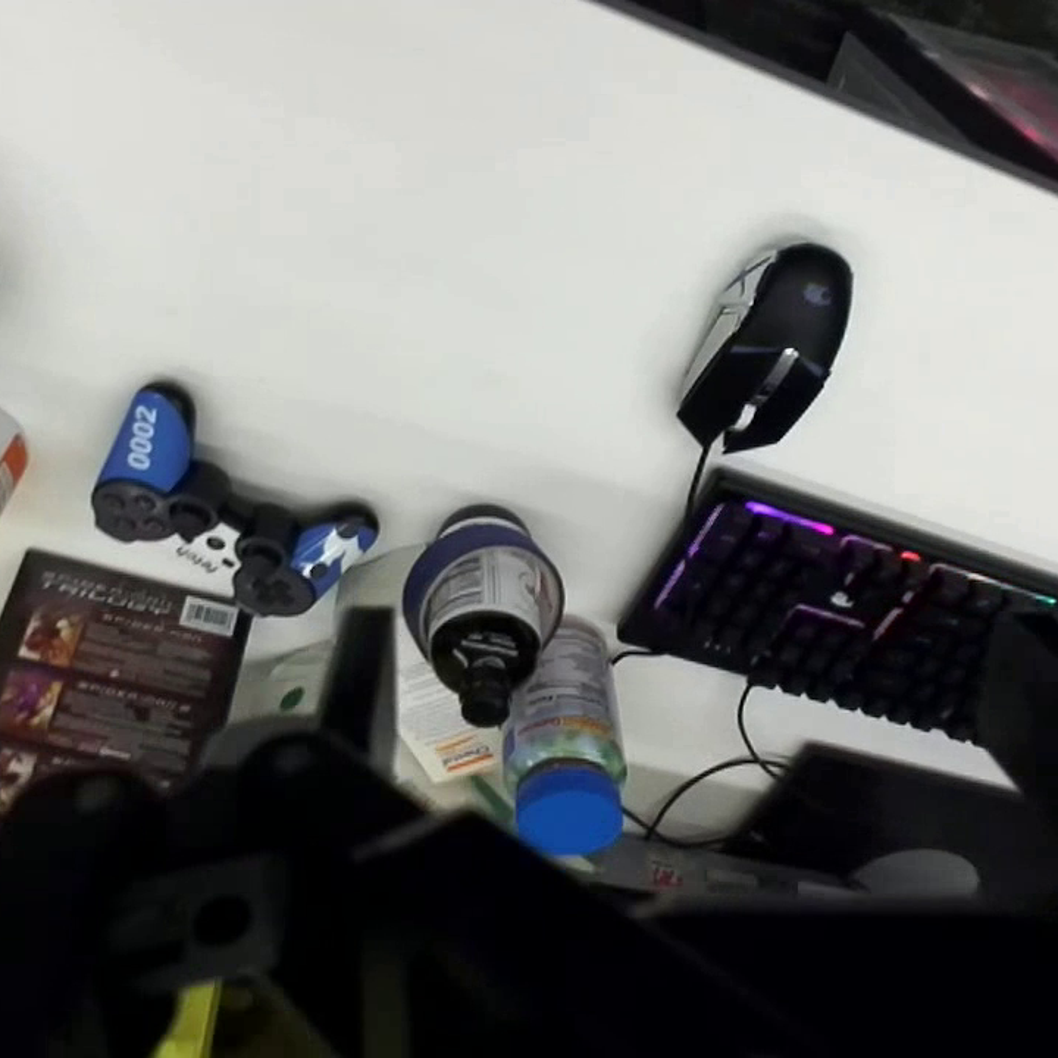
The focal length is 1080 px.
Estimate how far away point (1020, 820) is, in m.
0.82
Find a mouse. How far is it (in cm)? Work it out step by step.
Location: (805, 318)
Edges: (724, 446), (815, 244)
Size in pixels = √((815 − 724)² + (446 − 244)²) = 222 px
True size ≈ 11.2 cm
Distance = focal length × true size ÷ size in pixels = 1080 × 11.2 ÷ 222 = 54.5 cm
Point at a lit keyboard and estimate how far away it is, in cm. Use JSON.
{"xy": [848, 601], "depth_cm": 65.2}
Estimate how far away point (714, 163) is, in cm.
49.8
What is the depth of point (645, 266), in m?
0.53
